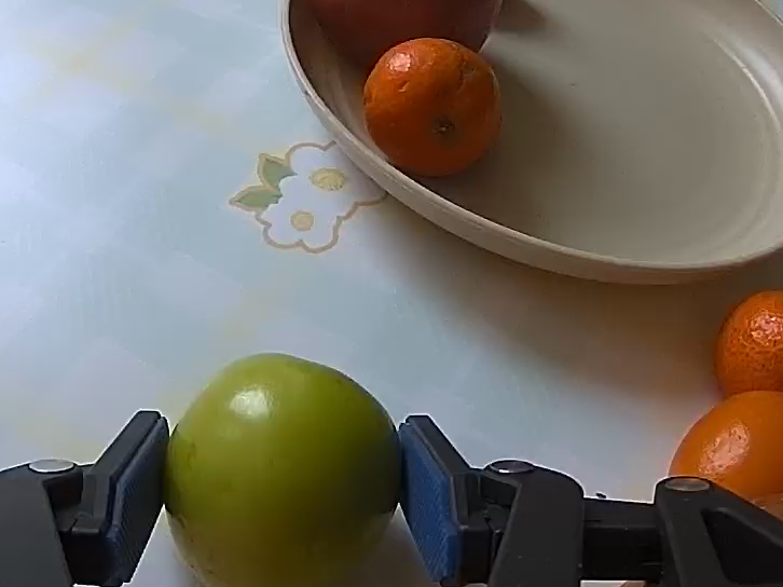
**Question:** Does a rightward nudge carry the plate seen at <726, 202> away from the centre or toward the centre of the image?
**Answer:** Away from the centre.

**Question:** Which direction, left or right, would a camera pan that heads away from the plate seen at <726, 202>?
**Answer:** Left.

